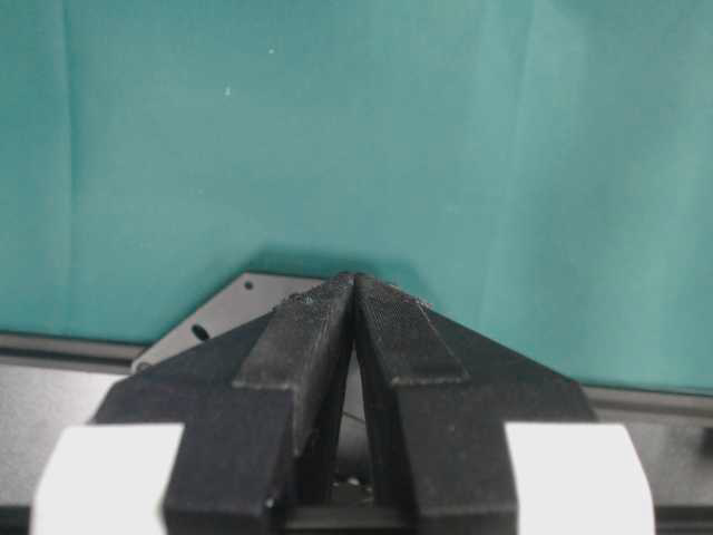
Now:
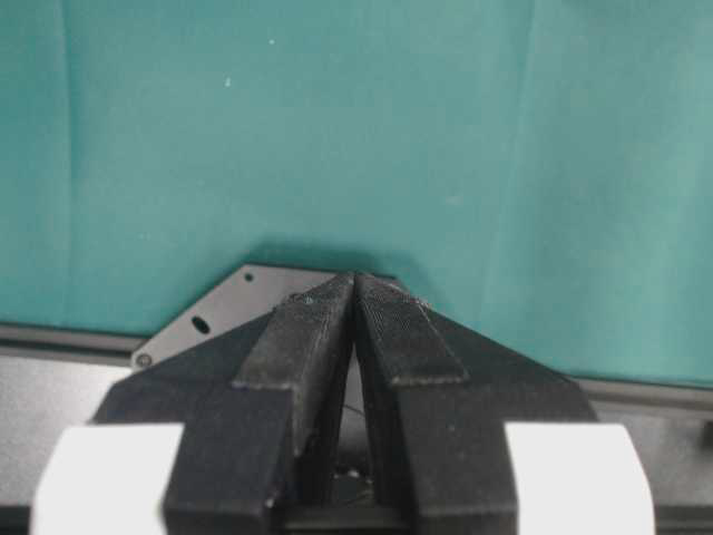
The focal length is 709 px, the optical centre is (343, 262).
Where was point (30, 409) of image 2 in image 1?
[30, 418]
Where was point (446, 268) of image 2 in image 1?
[445, 275]
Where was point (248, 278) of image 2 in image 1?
[248, 286]
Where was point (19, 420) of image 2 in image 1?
[19, 429]
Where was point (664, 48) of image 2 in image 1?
[662, 56]
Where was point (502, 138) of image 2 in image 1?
[501, 146]
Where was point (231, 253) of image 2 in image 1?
[230, 261]
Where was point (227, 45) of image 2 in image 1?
[227, 54]
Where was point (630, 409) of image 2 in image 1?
[630, 416]
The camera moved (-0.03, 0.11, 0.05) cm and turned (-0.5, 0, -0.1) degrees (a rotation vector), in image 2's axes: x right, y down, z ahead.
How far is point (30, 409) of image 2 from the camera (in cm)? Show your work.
In image 1: (30, 418)
Lens distortion: small
Corrected for the turn = (30, 418) rotated by (0.5, 0, 0.1) degrees = (30, 411)
Parallax in y = 411 − 409 = 2 px, too small to triangulate
Estimated depth ≈ 43.0 cm
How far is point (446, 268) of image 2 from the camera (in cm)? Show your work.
In image 1: (445, 275)
Lens distortion: small
Corrected for the turn = (445, 275) rotated by (0.5, 0, 0.1) degrees = (445, 269)
Parallax in x = 445 − 446 = -1 px, too small to triangulate
Estimated depth ≈ 41.4 cm
